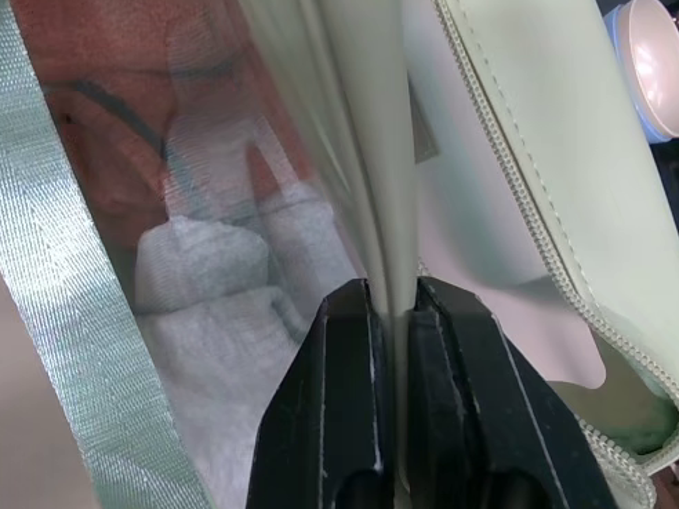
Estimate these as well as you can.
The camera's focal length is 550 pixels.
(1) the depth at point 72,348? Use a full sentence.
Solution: The camera sees point 72,348 at a depth of 4.1 in.
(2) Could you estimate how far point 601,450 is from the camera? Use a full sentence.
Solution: From the look of it, point 601,450 is 3.8 in from the camera.
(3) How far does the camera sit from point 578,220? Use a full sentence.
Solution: From the viewpoint of this photo, point 578,220 is 4.2 in away.
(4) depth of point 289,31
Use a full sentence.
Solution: From the look of it, point 289,31 is 2.7 in from the camera.
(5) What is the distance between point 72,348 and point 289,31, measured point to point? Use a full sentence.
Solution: A straight line from point 72,348 to point 289,31 would be 2.9 in long.
